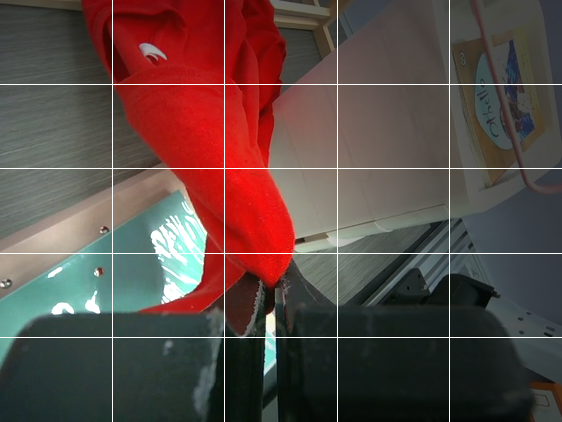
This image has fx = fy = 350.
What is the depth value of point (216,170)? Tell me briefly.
It's roughly 0.14 m from the lens.
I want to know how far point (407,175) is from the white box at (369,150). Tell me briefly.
Roughly 0.04 m.
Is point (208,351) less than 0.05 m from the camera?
yep
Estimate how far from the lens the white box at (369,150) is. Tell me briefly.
The camera is 0.33 m from the white box at (369,150).
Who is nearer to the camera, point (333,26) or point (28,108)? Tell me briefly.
Point (28,108) is nearer the lens.
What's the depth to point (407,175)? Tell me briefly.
It's roughly 0.31 m from the lens.
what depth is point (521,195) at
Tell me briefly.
I'd estimate 0.64 m.
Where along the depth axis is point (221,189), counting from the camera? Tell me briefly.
I'd say 0.14 m.
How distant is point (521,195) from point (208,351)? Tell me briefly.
Just about 0.77 m.
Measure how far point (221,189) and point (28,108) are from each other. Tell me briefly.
Roughly 0.31 m in a straight line.
